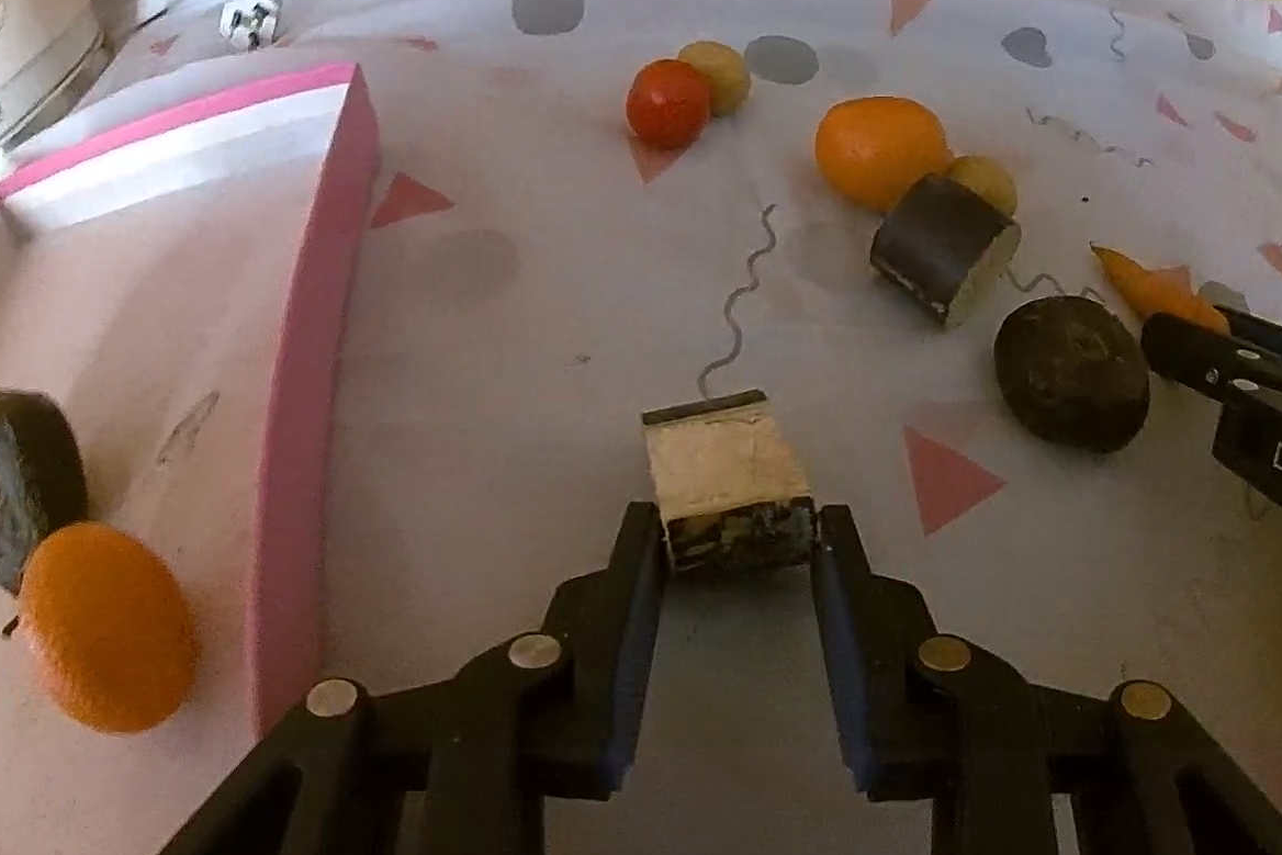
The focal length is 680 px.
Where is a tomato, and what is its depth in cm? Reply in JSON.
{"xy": [670, 97], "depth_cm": 19.7}
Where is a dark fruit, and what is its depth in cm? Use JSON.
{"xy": [1071, 374], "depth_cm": 14.4}
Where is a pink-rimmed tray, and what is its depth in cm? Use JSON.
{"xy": [157, 276], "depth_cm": 14.8}
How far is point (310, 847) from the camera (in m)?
0.04
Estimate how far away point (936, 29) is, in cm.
28.1
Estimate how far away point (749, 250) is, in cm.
18.4
